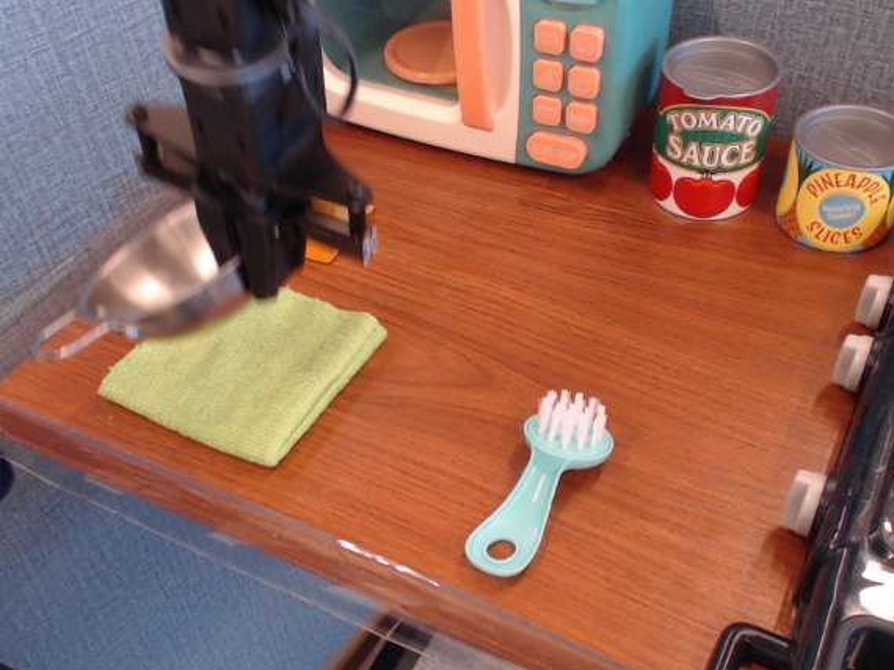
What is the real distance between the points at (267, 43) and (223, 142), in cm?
4.0
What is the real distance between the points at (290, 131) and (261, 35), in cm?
4.5
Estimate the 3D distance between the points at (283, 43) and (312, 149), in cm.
4.5
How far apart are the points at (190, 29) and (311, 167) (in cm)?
6.4
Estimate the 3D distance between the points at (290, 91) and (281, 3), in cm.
4.2
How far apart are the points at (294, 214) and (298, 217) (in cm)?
0.2
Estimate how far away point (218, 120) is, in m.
0.33
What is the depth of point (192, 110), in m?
0.33
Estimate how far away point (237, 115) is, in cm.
32.0
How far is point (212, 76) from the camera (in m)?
0.30
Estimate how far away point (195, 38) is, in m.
0.30
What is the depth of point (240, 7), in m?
0.29
